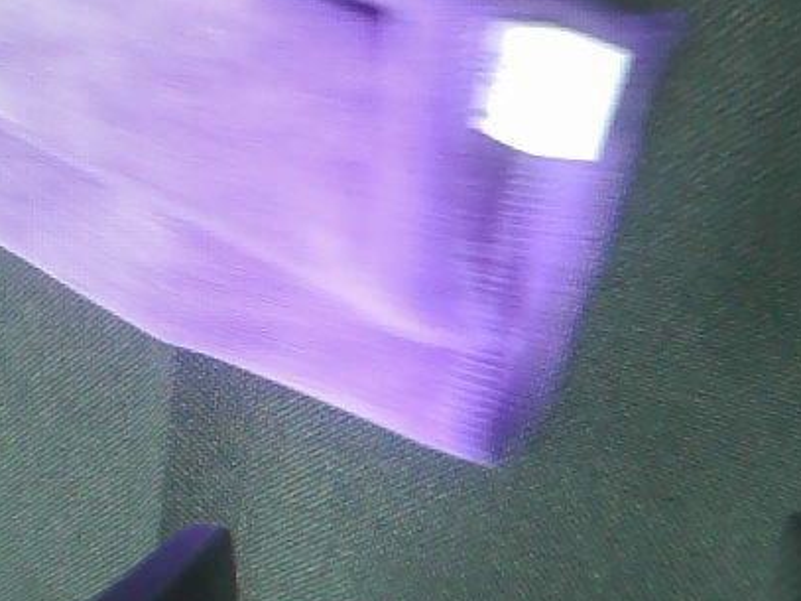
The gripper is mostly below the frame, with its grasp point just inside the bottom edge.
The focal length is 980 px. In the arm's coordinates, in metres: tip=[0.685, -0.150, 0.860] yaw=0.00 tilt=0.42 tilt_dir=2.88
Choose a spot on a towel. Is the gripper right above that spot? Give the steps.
Towel: at (264, 158)
Going straight down, the gripper lands at: (686, 362)
Gap right in the picture ≈ -0.099 m
Gap up in the picture ≈ 0.042 m
Picture right, in the arm's axes = (cos(yaw), sin(yaw)) = (cos(0.00), sin(0.00)) = (1.000, 0.000)
Picture up, in the arm's axes = (-sin(yaw), cos(yaw)) = (0.000, 1.000)
Move = gap right × picture right + gap up × picture up = -0.099 × (1.000, 0.000) + 0.042 × (0.000, 1.000) = (-0.099, 0.042) m
Target = tip + move = (0.685, -0.150) + (-0.099, 0.042) = (0.586, -0.108) m
Distance to move = √((-0.099)² + 0.042²) = 0.108 m
Lined up (within 0.02 m)? 0.108 ≥ 0.02, so no
